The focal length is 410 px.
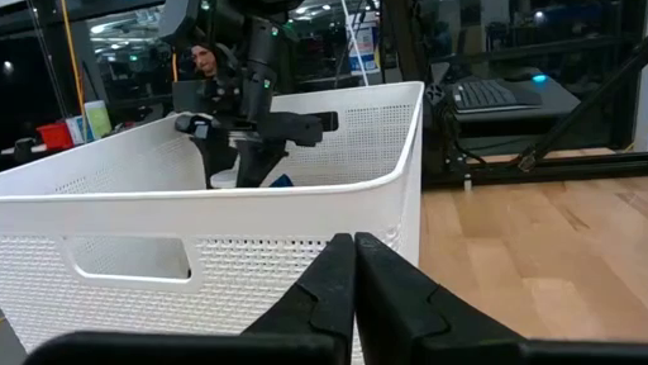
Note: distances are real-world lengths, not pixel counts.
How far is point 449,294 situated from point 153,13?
12.536 ft

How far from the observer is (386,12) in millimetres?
642

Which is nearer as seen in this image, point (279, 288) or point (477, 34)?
point (279, 288)

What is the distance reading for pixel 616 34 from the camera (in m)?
3.091

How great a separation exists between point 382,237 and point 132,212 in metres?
0.120

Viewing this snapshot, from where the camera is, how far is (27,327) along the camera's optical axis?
252 mm

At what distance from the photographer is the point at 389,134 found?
0.500 metres

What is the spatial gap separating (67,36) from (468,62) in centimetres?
321.9

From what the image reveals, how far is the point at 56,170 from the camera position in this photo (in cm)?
32.9

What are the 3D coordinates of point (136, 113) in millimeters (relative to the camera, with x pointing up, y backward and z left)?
(596, -3442, 1628)

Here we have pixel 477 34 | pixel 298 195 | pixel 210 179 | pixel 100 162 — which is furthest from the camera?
pixel 477 34

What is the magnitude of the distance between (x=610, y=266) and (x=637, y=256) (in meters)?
0.042

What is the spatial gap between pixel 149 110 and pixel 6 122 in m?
1.262

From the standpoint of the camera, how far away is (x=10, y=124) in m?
3.380

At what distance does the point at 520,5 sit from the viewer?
3.124 meters

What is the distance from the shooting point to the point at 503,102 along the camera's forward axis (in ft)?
3.397

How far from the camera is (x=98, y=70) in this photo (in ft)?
11.147

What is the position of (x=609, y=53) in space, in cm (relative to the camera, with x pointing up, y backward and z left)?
(94.3, -309.8, -208.8)

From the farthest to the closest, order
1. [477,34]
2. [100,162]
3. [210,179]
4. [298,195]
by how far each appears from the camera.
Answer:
1. [477,34]
2. [210,179]
3. [100,162]
4. [298,195]

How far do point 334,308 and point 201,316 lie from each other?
0.557ft

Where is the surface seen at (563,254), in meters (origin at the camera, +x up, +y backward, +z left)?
(-0.085, -0.501, -0.285)

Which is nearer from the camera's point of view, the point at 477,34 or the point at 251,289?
the point at 251,289

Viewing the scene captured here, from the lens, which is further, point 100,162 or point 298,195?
point 100,162
